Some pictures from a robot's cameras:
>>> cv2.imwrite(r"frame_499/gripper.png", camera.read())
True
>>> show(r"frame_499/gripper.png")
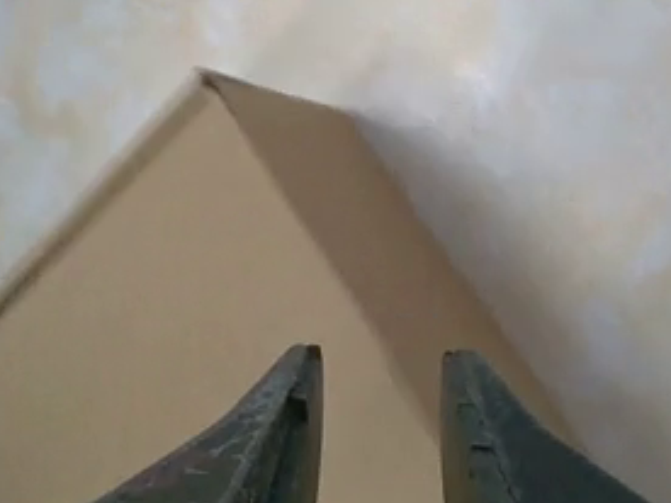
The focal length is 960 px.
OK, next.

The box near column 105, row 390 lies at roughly 22 cm from the camera.
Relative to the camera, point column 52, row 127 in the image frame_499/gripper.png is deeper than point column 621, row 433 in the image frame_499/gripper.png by 10 cm.
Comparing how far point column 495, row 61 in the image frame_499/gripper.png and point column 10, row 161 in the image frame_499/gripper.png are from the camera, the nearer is point column 495, row 61 in the image frame_499/gripper.png.
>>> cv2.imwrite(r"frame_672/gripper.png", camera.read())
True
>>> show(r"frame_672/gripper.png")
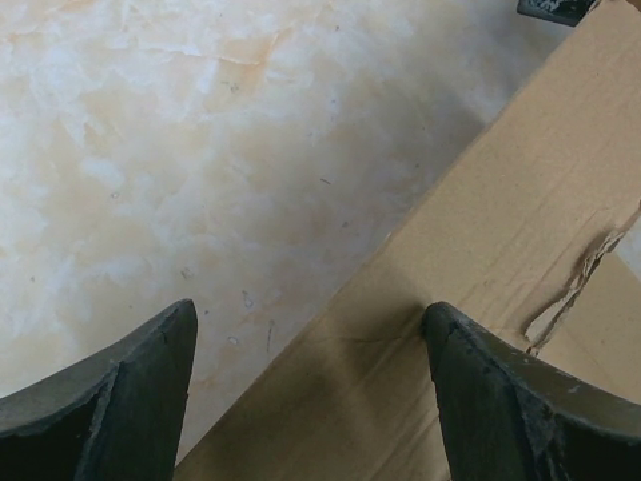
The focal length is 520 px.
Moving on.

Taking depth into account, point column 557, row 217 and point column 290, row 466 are 11 cm apart.
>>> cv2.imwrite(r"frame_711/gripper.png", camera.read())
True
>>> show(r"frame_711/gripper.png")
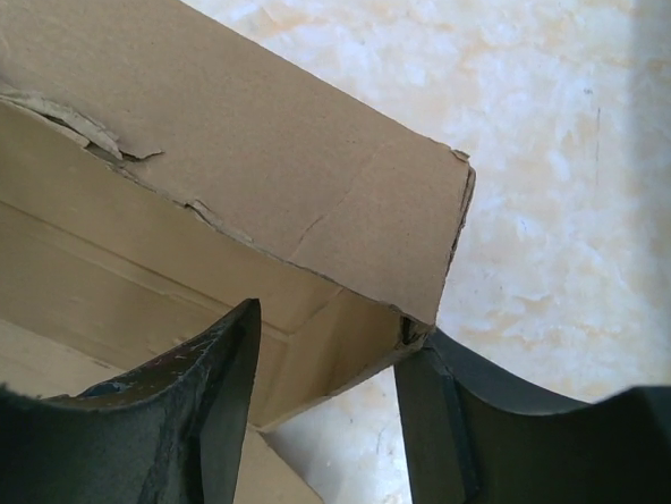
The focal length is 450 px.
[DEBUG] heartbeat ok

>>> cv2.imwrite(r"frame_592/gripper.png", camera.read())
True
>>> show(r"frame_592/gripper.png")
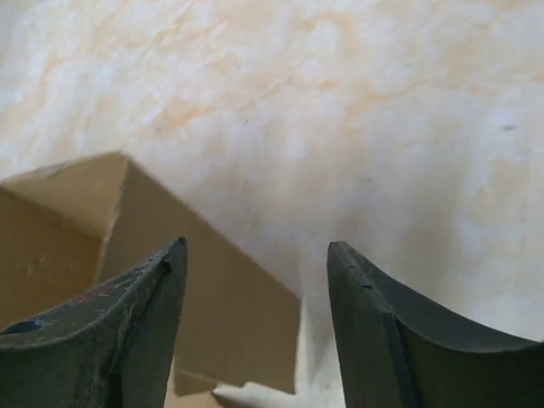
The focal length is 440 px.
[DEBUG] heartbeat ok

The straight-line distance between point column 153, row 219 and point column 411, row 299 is 10 cm.
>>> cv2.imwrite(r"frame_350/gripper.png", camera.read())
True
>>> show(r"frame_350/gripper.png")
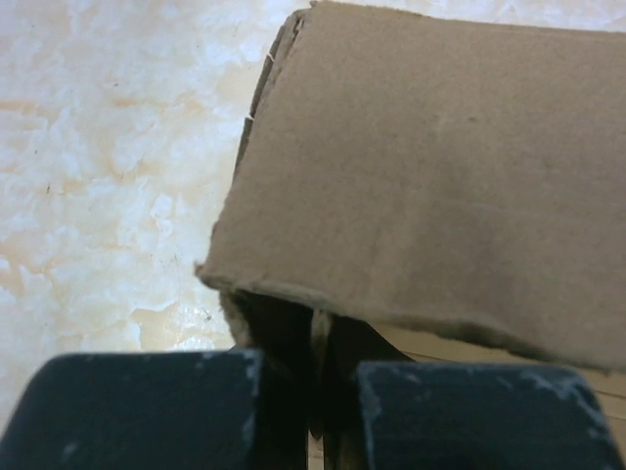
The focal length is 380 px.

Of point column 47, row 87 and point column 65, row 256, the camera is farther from point column 47, row 87.
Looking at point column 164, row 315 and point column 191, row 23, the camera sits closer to point column 164, row 315.
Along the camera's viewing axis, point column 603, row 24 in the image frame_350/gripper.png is 25 cm out.
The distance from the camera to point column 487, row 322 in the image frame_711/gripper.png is 30 cm.
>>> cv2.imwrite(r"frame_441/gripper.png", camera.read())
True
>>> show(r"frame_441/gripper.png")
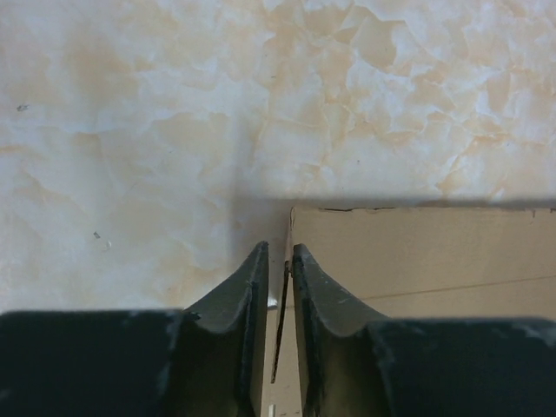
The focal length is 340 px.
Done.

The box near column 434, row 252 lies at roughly 22 cm from the camera.
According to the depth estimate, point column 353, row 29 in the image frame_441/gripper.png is 18 cm from the camera.
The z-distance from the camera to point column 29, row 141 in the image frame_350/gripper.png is 28 cm.
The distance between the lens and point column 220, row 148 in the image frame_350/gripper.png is 26 cm.
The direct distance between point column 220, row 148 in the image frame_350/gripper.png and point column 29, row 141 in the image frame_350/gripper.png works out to 15 cm.
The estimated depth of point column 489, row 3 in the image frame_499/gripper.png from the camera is 24 cm.
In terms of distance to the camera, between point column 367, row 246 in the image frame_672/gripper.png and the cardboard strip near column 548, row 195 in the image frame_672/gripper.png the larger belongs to point column 367, row 246 in the image frame_672/gripper.png.
